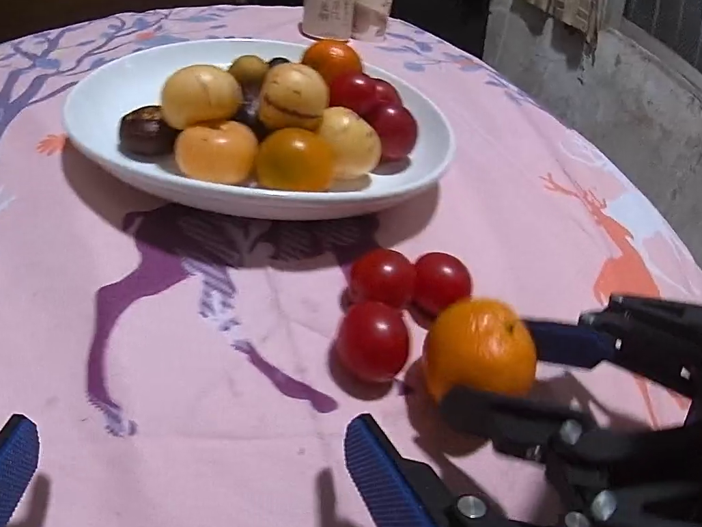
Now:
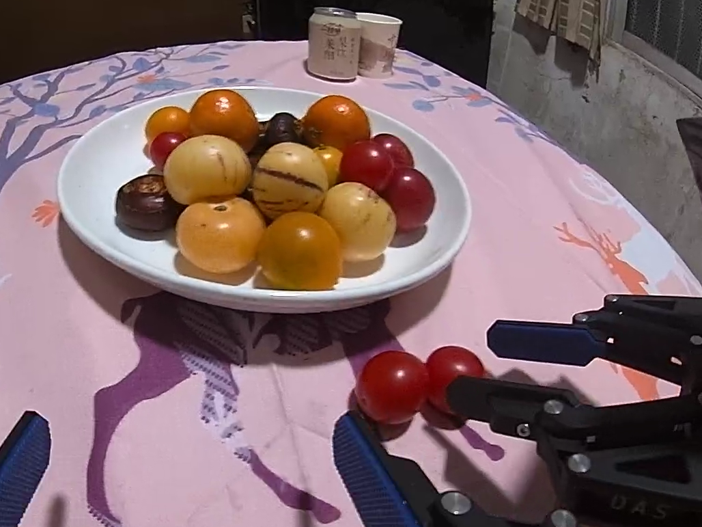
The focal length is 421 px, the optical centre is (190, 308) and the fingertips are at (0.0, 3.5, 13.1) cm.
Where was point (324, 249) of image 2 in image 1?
[317, 157]
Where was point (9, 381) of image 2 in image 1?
[12, 287]
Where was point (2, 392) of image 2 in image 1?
[5, 297]
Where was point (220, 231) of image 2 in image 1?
[219, 145]
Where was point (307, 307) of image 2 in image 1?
[301, 211]
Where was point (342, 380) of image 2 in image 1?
[334, 283]
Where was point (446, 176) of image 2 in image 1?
[431, 116]
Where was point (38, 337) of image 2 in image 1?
[42, 247]
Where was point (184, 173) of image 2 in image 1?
[177, 99]
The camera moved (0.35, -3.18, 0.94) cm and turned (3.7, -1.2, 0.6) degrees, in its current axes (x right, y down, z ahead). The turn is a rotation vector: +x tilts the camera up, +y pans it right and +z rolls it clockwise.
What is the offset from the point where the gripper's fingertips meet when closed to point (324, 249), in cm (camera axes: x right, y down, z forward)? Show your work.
Match in image 1: (317, 157)
Lens distortion: too large to triangulate
Depth by eye ~ 17.7 cm
Right of the camera ~ 5.9 cm
Down from the camera ~ -2.6 cm
From the fingertips = (right, down, depth) - fingertips = (5.9, -2.6, 17.7) - (0.0, 3.5, 13.1) = (5.9, -6.1, 4.6) cm
Between the fingers? no
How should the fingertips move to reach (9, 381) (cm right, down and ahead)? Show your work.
Match in image 1: (12, 287)
Lens distortion: too large to triangulate
Depth by eye ~ 18.4 cm
Right of the camera ~ -8.5 cm
Down from the camera ~ 3.4 cm
From the fingertips = (right, down, depth) - fingertips = (-8.5, 3.4, 18.4) - (0.0, 3.5, 13.1) = (-8.5, -0.1, 5.3) cm
Between the fingers? no
